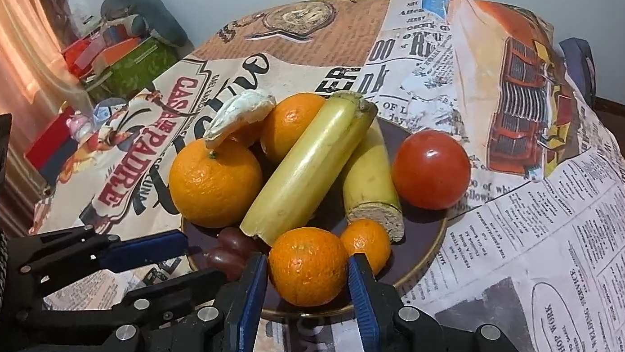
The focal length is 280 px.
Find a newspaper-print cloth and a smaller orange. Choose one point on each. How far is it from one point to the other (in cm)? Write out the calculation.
Newspaper-print cloth: at (538, 256), depth ≈ 12.7 cm
Smaller orange: at (368, 243), depth ≈ 13.7 cm
Offset in the image plane ≈ 11.7 cm
Depth offset = 13.7 - 12.7 = 1.0 cm
Distance = √(offset in the image plane² + depth offset²) = √(11.7² + 1.0²) = 11.7 cm
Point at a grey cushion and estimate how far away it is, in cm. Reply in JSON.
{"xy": [134, 31], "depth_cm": 109.6}
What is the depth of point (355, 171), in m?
0.17
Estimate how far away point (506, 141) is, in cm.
19.0
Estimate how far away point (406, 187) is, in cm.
15.4
